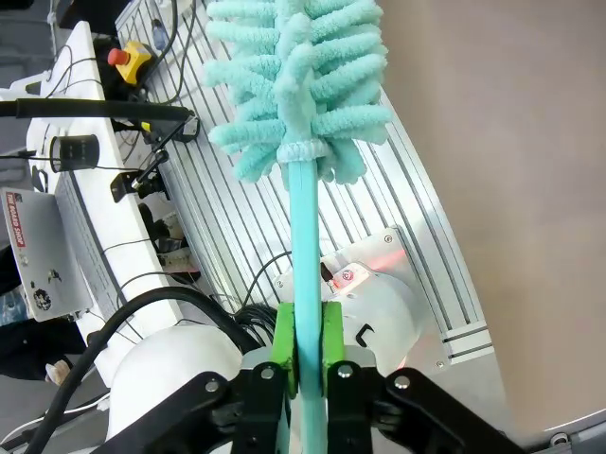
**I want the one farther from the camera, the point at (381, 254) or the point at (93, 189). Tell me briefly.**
It's the point at (93, 189).

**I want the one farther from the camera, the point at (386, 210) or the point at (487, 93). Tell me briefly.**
It's the point at (386, 210).

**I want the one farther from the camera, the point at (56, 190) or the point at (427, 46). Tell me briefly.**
It's the point at (56, 190).

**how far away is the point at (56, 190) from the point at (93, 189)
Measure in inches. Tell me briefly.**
Somewhere around 9.3 inches.

